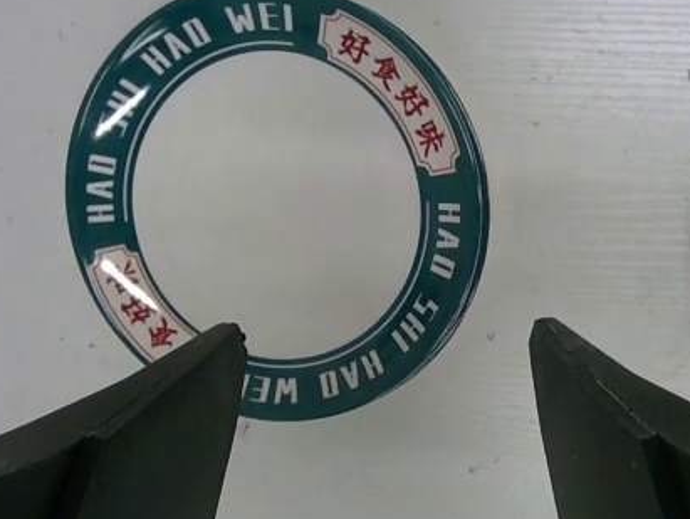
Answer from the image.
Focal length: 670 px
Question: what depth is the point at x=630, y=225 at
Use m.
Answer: Approx. 0.25 m.

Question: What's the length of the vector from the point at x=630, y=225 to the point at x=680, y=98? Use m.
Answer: Approx. 0.05 m.

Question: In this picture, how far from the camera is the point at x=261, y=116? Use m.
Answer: Approx. 0.28 m.

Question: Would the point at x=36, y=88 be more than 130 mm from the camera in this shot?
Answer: Yes.

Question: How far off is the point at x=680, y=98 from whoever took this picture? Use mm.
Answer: Approx. 240 mm.

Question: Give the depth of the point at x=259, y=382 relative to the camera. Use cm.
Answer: Approx. 30 cm.

